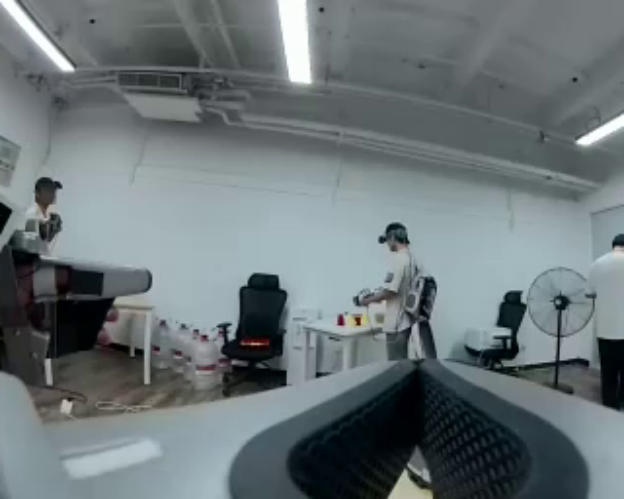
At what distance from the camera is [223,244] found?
3786 millimetres

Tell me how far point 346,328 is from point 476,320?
6.504 feet

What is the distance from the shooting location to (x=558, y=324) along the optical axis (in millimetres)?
2544

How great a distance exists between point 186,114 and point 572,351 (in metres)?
6.429

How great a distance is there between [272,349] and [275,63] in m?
3.342

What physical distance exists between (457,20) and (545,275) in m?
3.133

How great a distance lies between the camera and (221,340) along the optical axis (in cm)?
332.7

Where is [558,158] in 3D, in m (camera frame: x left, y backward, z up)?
(-3.860, -3.443, 1.469)

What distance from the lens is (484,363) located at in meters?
3.147

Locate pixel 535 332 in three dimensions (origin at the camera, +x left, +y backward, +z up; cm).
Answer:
(-308.1, -333.8, -130.5)

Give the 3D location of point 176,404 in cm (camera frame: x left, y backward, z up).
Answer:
(128.6, -262.5, -137.0)

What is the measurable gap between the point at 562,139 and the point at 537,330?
9.054 ft

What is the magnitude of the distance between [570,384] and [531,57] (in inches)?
163.61

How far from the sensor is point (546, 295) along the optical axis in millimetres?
2676

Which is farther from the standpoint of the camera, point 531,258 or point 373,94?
point 531,258

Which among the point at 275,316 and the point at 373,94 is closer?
the point at 373,94

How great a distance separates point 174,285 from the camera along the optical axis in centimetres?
376.9

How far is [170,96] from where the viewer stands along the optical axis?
10.779ft

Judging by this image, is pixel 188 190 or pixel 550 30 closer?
pixel 550 30

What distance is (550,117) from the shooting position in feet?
9.616

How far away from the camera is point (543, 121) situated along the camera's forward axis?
3122 millimetres
